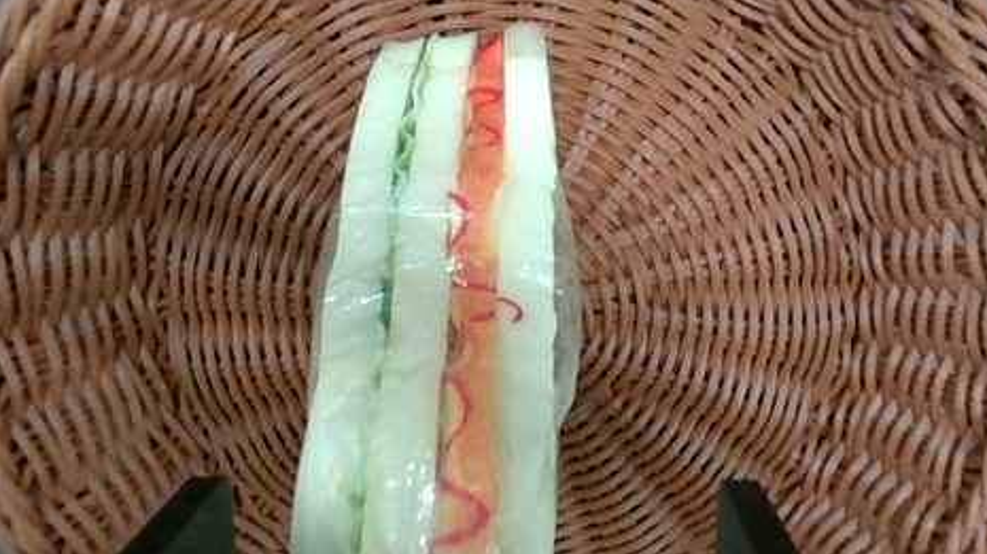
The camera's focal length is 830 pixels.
> How far is the basket at (822, 166) in front of your fingers, counting only the gripper's forward direction? (Unit: inches) Reply in plain English.
The approach depth from the fingertips to the basket at (822, 166) is about 3.7 inches.
> In the gripper frame, how far must I translate up or down so I'm aligned with the basket at (822, 166)? (Unit: inches) Reply in plain English.
Measured in the wrist cam image, the basket at (822, 166)'s vertical distance from the end effector's aim line is 2.2 inches up.
> left or right of the gripper, the basket at (822, 166)? Reply in plain English.
Compared with the jaws, the basket at (822, 166) is off to the right.
